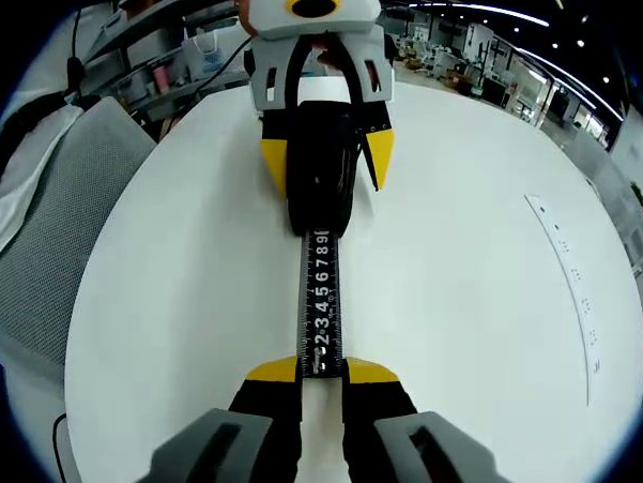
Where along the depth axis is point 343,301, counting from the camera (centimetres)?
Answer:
14.4 cm.
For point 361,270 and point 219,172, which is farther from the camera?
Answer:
Point 219,172.
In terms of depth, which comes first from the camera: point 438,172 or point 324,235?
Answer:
Point 324,235.
